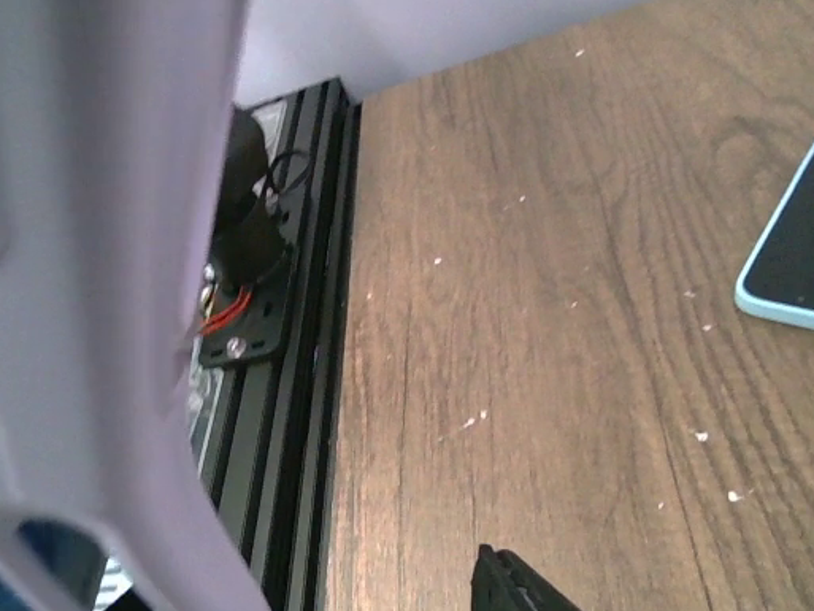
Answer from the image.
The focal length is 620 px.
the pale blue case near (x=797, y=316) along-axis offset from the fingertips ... 22.3 cm.
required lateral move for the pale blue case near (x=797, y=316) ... Right.
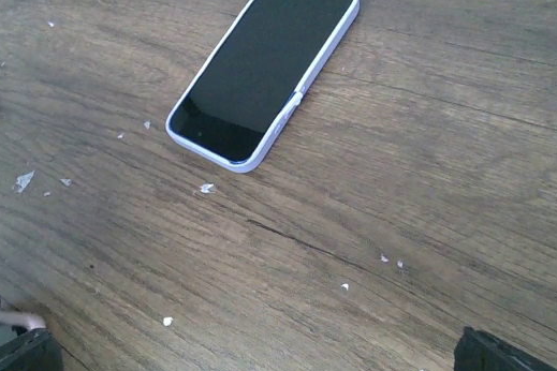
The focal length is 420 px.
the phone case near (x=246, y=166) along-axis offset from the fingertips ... 17.3 cm.
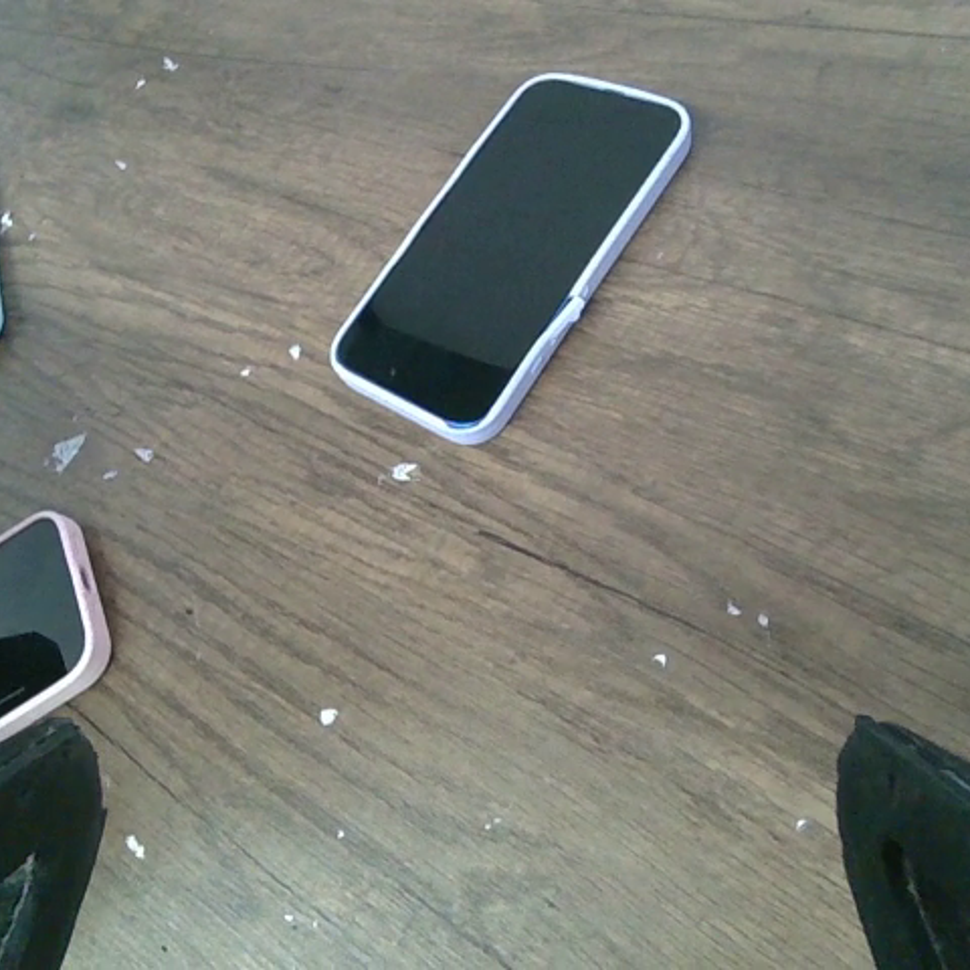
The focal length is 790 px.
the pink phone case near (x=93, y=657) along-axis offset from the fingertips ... 15.3 cm.
